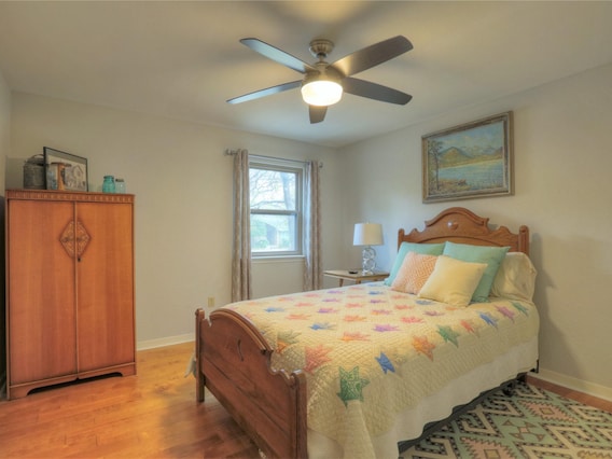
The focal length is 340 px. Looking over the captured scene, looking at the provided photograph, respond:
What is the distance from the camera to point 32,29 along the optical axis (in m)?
2.11

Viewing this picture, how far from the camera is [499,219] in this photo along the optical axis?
3.02 meters

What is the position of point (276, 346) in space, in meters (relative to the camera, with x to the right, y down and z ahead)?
(-0.15, 0.62, 1.80)

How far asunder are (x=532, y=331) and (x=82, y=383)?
3524mm

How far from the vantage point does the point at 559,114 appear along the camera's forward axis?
2.62m

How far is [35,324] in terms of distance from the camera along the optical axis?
2.59 m

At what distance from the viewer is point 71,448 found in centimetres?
194

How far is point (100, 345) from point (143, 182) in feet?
5.22

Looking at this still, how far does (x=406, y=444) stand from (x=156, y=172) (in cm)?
329

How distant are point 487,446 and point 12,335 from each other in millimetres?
3196

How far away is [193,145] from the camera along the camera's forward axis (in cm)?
383

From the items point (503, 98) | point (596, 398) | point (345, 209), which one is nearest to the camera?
point (596, 398)

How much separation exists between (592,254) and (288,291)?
3.15 metres

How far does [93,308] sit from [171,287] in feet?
3.03

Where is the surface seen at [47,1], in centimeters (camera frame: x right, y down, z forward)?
(-137, -121, 186)

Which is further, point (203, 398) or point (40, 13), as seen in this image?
point (203, 398)

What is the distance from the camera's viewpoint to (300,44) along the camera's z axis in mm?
2191

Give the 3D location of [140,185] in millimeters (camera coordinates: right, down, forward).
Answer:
(-1679, -445, 3528)

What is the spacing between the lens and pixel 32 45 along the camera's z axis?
7.50 feet

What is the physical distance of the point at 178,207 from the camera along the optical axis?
374 cm

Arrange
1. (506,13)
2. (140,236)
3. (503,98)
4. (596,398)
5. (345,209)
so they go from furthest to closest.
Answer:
(345,209), (140,236), (503,98), (596,398), (506,13)

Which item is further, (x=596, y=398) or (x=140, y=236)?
(x=140, y=236)

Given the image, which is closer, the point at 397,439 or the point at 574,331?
the point at 397,439
